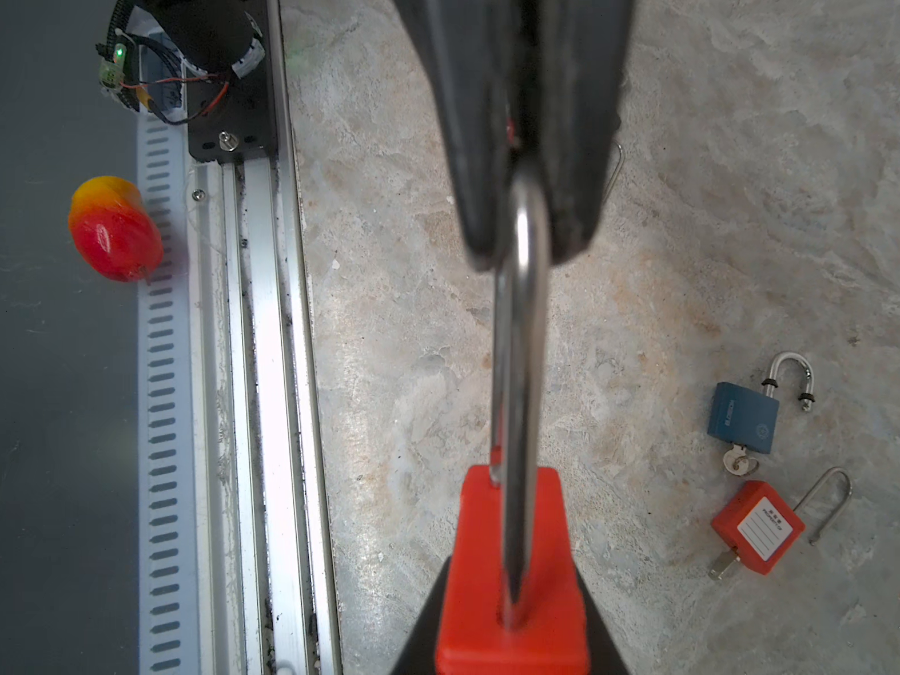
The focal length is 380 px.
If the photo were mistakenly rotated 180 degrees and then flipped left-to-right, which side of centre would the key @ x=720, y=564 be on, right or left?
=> right
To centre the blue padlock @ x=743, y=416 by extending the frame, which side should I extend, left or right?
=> right
